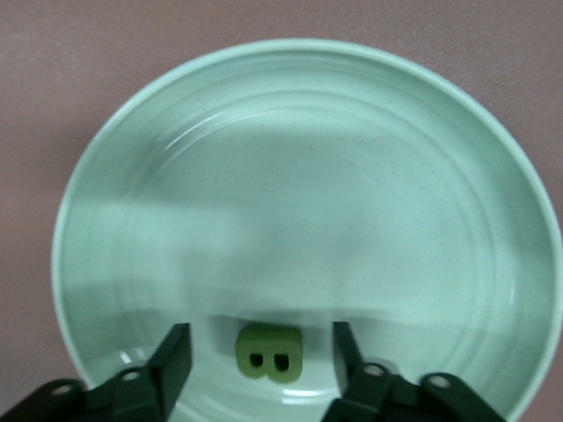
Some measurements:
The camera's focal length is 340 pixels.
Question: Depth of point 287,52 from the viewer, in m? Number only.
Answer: 0.120

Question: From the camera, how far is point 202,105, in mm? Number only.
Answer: 134

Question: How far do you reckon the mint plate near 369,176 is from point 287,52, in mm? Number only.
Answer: 57

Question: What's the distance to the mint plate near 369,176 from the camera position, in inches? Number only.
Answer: 5.5

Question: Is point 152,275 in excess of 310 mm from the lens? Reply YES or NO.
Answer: NO

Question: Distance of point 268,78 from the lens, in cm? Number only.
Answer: 12.8

